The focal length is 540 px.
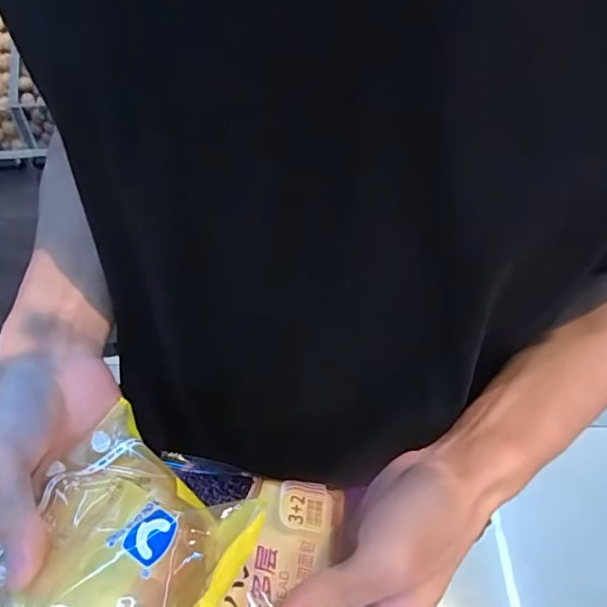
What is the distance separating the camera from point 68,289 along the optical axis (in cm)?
32.0

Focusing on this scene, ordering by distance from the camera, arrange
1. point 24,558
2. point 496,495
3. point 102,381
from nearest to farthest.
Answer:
point 24,558, point 496,495, point 102,381

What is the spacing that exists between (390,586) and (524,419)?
0.385 feet

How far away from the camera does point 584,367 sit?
0.315 m

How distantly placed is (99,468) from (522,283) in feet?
0.736

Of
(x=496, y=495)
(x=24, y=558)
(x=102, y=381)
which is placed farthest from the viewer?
(x=102, y=381)

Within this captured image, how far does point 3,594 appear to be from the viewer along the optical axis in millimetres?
212

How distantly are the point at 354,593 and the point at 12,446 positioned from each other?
16.9 cm

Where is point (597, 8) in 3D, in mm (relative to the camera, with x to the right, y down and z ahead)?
(116, -115, 258)

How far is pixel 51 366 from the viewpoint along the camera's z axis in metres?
0.274

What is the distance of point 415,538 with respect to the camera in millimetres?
225

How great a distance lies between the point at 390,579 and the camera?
0.219 metres

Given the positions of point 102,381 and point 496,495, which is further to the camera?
point 102,381

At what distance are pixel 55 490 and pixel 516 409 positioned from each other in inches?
9.35

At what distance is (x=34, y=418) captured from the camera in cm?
25.1

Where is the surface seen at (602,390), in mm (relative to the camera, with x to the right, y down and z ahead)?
(159, 51, 315)

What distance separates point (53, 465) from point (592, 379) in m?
0.291

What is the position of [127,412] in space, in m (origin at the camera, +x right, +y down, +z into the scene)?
(-0.101, 0.063, 0.293)

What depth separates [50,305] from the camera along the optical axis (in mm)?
305

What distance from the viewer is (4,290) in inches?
42.90

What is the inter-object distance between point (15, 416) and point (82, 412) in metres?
0.039
